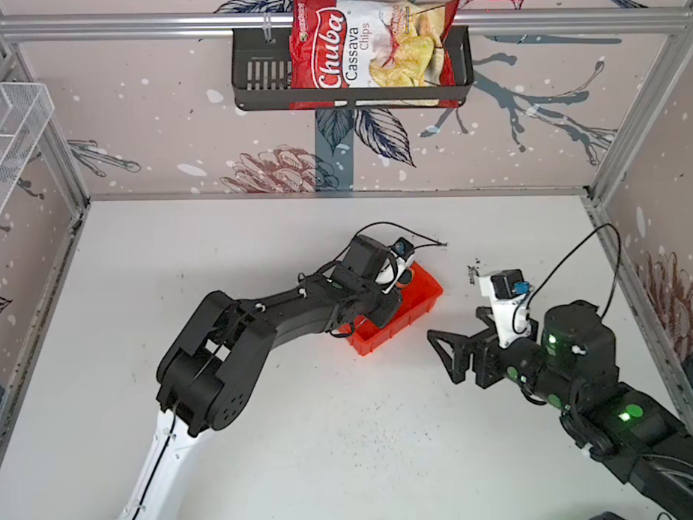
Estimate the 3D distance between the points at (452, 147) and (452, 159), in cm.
3.7
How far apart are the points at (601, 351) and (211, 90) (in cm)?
83.6
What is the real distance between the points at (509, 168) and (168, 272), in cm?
78.2
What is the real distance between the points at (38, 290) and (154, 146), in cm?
38.3
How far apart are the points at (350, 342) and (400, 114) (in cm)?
48.4
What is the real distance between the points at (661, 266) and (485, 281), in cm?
59.7
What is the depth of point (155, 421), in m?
0.608
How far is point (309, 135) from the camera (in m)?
1.161
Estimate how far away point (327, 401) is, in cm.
92.0
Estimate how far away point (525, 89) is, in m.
1.088
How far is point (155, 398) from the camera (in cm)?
60.5
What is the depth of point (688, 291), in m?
0.984
